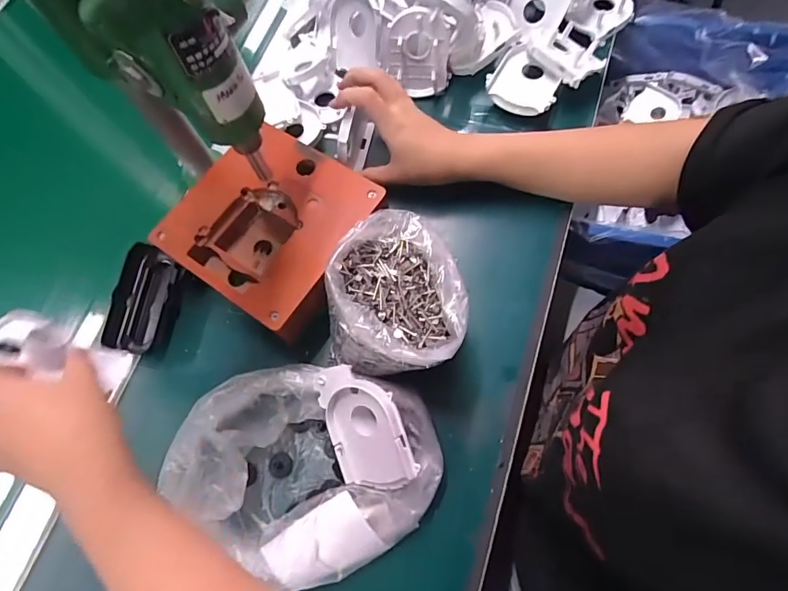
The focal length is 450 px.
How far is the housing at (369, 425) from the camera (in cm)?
34.9
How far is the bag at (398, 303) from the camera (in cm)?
36.0
